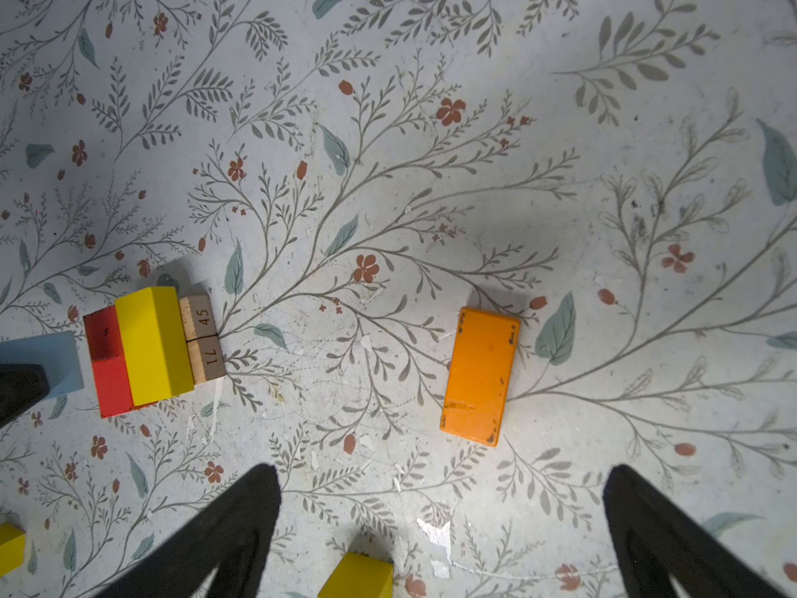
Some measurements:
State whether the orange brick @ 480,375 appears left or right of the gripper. right
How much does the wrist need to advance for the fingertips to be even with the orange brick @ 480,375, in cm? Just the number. 6.3
